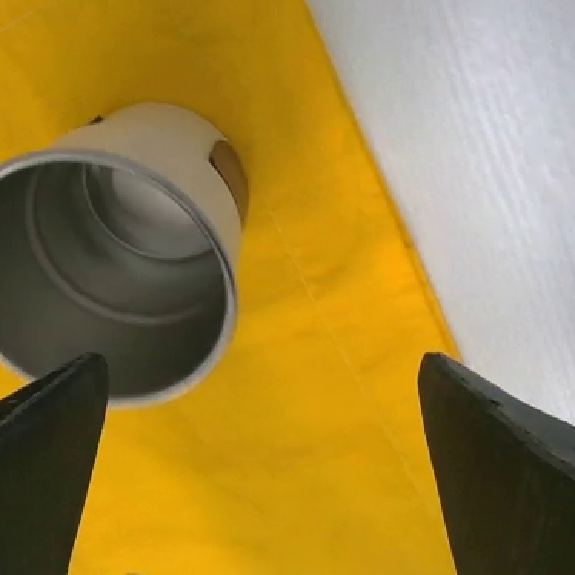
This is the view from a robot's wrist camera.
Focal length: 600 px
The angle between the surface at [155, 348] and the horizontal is 89°.
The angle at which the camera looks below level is 60°.
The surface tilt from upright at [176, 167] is 5°.
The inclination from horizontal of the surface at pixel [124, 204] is 2°.
